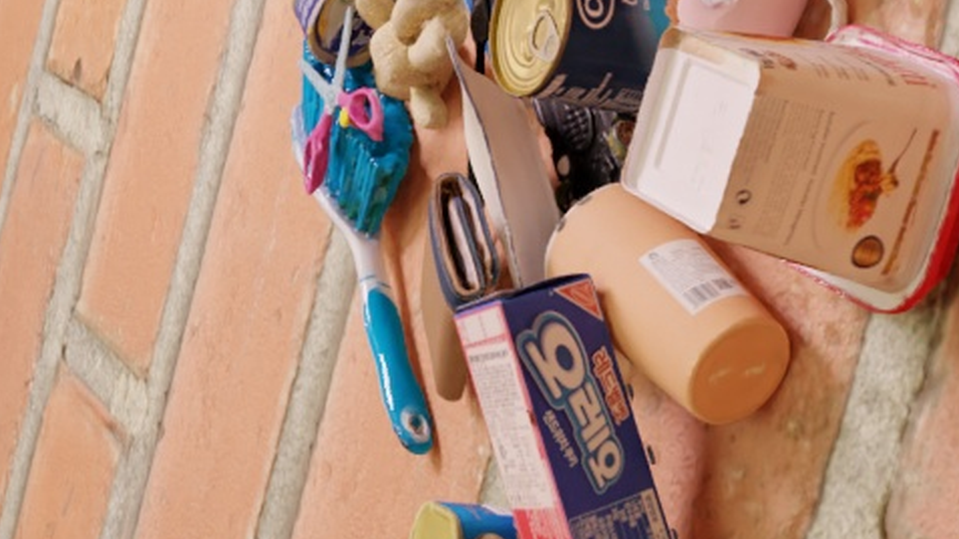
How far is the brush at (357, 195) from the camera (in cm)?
122.2
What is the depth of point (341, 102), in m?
1.194
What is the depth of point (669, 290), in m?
0.866
